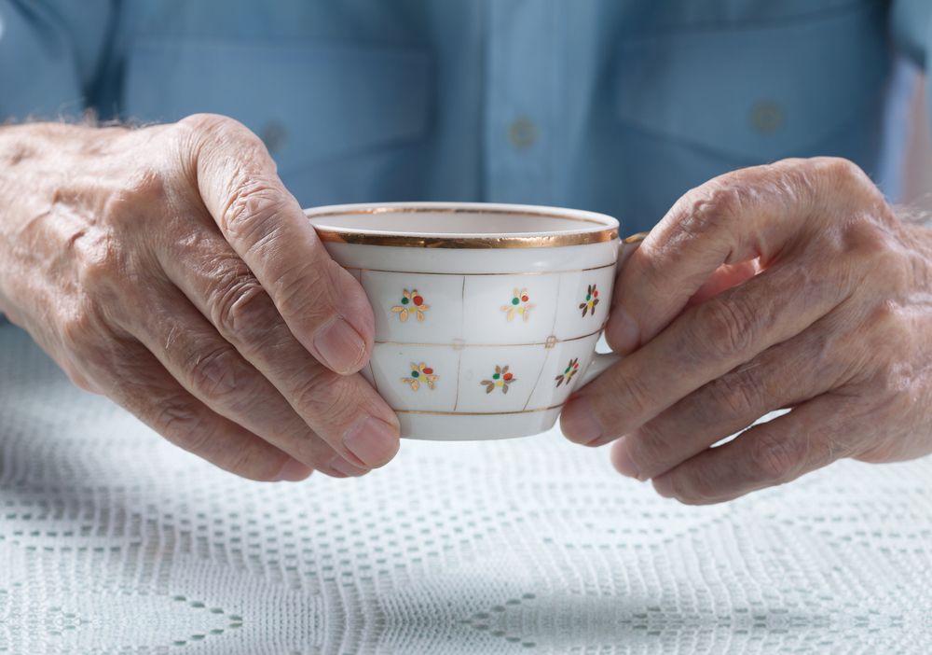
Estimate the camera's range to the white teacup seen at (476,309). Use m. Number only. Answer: 0.353
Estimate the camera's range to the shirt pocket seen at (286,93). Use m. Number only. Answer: 0.697
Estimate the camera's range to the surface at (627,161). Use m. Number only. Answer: 0.695
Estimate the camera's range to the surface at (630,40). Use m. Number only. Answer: 0.672
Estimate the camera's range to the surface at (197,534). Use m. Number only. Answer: 0.419
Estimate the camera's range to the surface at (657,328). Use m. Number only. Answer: 0.398
